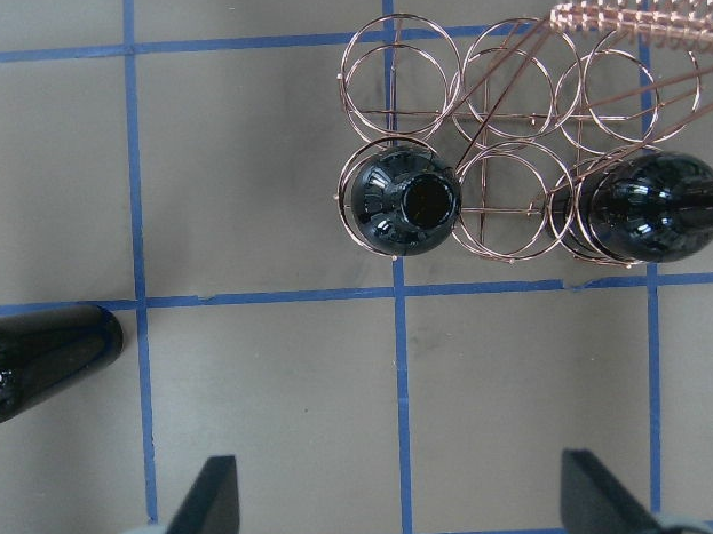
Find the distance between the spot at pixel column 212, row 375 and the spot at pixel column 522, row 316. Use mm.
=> 298
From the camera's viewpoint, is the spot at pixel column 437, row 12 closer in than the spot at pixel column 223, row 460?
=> No.
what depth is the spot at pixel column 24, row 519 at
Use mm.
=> 512
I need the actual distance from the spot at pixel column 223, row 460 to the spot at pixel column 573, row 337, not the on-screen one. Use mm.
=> 434
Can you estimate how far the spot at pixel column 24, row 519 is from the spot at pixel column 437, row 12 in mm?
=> 626
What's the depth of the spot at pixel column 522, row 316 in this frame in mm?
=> 500
